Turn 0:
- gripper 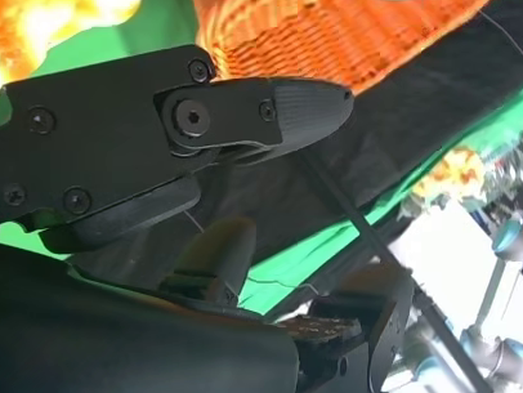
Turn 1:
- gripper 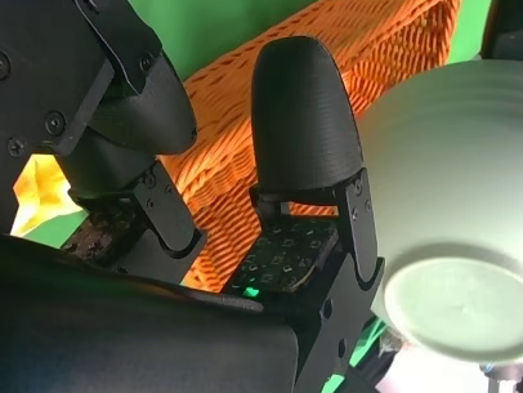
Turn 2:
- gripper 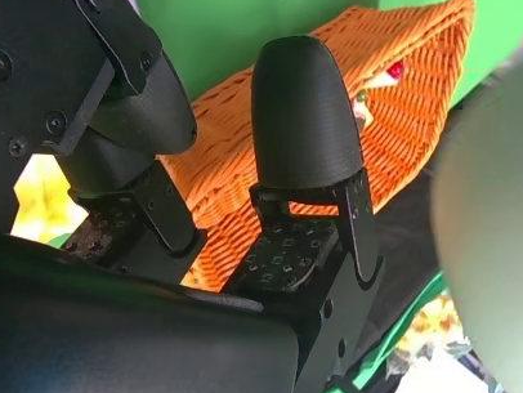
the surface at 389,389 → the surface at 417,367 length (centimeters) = 16.5
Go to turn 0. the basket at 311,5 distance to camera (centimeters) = 43.9
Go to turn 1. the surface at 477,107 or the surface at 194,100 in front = surface at 477,107
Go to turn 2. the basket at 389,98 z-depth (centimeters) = 49.9
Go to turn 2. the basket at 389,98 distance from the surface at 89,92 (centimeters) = 45.5
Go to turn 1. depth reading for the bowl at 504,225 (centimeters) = 24.3
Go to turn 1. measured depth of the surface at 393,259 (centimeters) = 27.5
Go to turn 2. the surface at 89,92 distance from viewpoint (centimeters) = 8.0
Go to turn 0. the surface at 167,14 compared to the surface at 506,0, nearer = surface at 167,14
